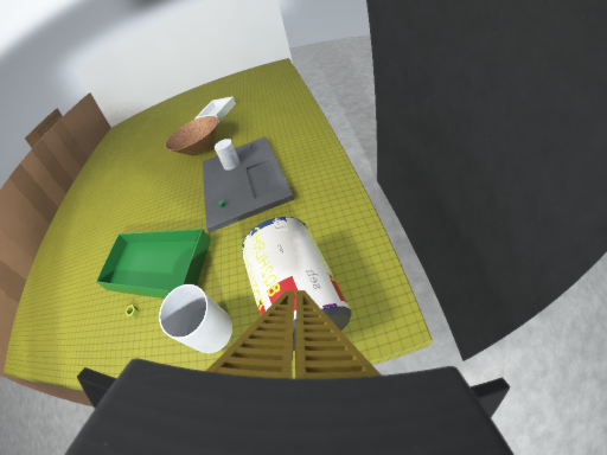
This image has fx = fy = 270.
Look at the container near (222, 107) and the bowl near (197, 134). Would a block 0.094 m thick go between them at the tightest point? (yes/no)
No.
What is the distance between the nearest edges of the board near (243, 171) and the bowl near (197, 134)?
0.034 m.
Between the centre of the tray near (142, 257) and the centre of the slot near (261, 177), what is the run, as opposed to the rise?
0.210 m.
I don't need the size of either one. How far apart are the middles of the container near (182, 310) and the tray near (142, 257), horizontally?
0.145 m.
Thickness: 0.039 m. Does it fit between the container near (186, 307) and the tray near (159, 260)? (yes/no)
No.
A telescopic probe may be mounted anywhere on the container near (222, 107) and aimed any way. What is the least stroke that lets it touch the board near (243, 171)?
0.170 m.
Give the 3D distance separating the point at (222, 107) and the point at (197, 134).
0.112 m.
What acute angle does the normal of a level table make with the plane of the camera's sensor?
50 degrees.
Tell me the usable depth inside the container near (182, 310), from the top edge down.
0.050 m.
